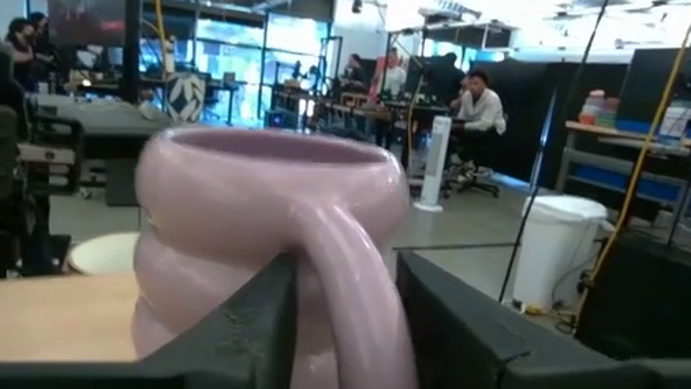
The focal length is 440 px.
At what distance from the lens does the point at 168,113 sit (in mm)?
910

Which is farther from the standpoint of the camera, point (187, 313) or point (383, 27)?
point (383, 27)

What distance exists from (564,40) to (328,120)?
2.89 meters

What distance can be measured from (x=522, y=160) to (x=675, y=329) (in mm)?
3396

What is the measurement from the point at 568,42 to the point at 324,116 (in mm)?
2962

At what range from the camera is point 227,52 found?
199.74 inches

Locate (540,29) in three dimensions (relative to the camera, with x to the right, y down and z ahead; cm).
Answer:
(224.8, -192.3, 529.7)

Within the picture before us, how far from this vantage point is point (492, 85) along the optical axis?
5238mm

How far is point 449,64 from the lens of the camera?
4.68 meters

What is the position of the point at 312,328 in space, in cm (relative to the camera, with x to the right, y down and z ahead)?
(-0.9, 3.4, 11.2)

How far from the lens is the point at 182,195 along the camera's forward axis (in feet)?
0.35

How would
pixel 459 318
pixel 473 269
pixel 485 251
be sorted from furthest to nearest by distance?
pixel 485 251 > pixel 473 269 > pixel 459 318

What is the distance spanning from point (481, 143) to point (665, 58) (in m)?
2.79

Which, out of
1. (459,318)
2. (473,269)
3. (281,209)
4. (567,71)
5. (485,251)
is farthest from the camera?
(567,71)

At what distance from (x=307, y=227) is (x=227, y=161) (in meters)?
0.03

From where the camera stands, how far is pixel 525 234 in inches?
102.05

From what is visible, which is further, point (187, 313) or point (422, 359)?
point (187, 313)

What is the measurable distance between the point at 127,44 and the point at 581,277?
2655 mm

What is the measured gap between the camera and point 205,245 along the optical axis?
110 mm

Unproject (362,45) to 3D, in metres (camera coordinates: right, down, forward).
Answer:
(0.193, -1.779, 5.298)

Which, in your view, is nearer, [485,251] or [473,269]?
[473,269]

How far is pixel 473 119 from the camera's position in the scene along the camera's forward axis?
4.68 meters

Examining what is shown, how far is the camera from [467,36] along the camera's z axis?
5.35 meters
